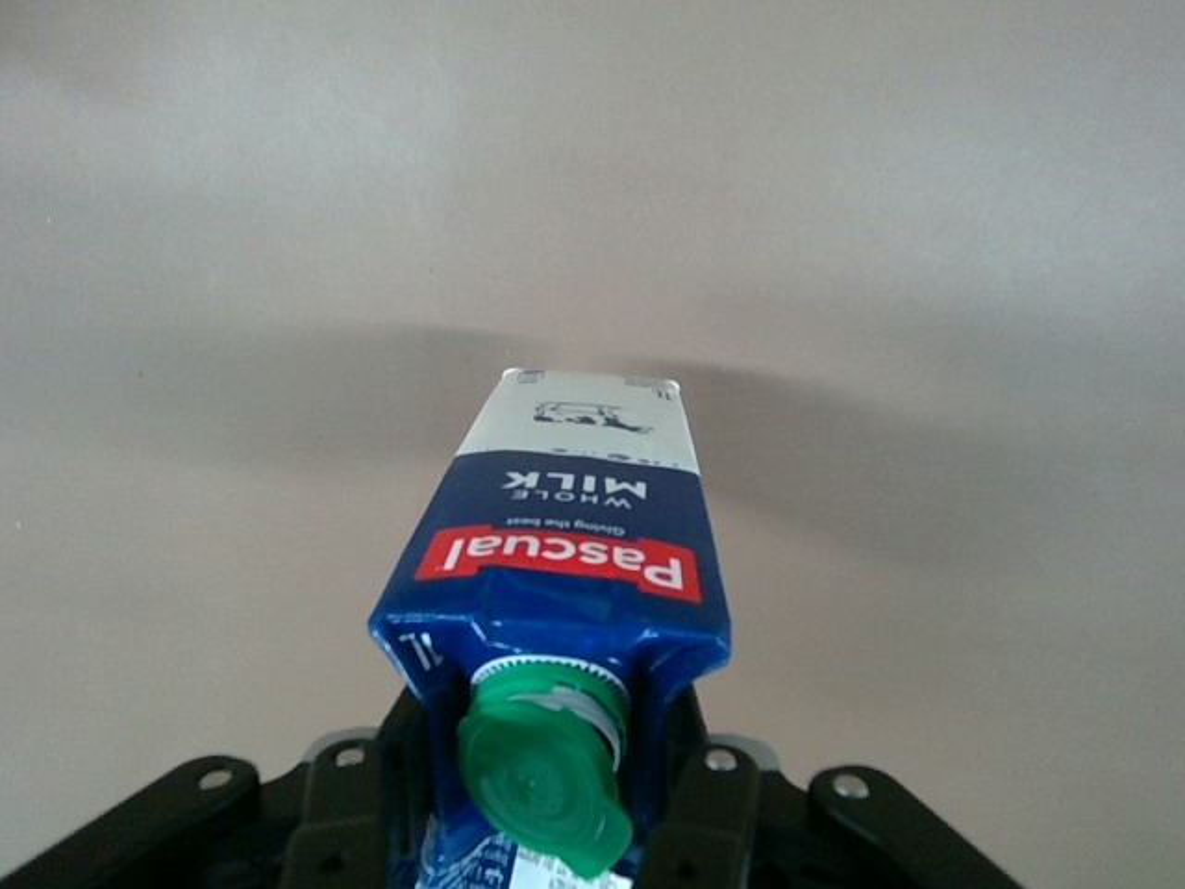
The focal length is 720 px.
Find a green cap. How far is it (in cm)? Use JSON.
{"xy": [537, 763], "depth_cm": 11.6}
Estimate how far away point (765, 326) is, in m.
0.44
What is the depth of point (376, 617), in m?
0.13
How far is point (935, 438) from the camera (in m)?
0.46
